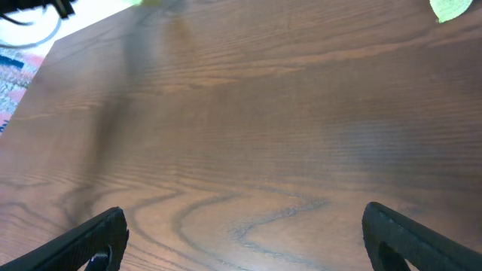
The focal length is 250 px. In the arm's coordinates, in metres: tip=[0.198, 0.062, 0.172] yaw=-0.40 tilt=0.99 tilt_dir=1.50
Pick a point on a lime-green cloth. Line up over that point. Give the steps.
Lime-green cloth: at (447, 13)
Spot straight below the gripper: (322, 247)
Gap right in the image ≈ 0.172 m
Gap up in the image ≈ 0.233 m
Image right, in the arm's axes = (cos(yaw), sin(yaw)) = (cos(-0.40), sin(-0.40)) = (0.921, -0.389)
Image up, in the arm's axes = (-sin(yaw), cos(yaw)) = (0.389, 0.921)
Move = gap right · image right + gap up · image up = 0.172 · (0.921, -0.389) + 0.233 · (0.389, 0.921) = (0.249, 0.148) m
Target = tip + move = (0.198, 0.062) + (0.249, 0.148) = (0.447, 0.210) m
Distance to move = √(0.249² + 0.148²) = 0.290 m
Lined up before moving (within 0.02 m)? 0.290 ≥ 0.02, so no
